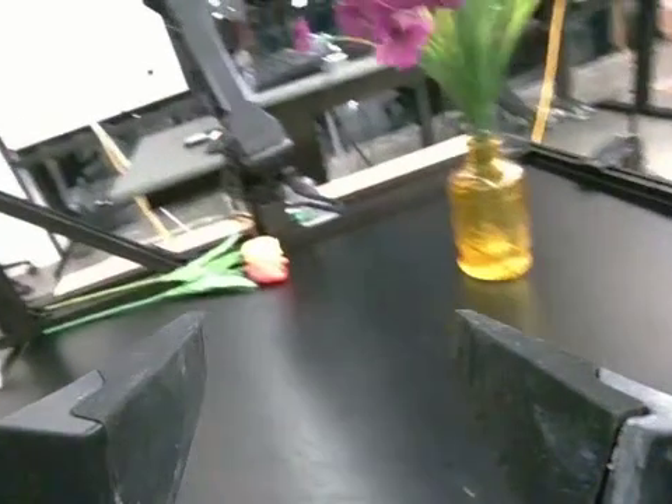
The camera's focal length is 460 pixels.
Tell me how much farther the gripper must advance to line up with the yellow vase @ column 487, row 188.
286 millimeters.

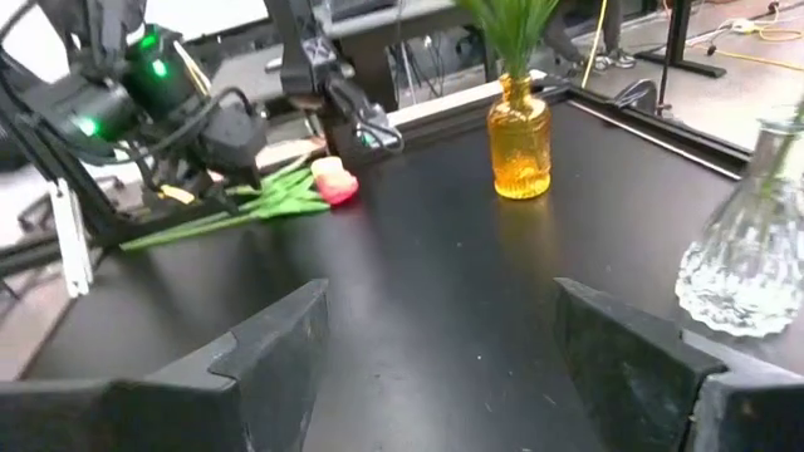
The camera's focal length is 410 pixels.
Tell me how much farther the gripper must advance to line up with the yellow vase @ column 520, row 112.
335 millimeters.

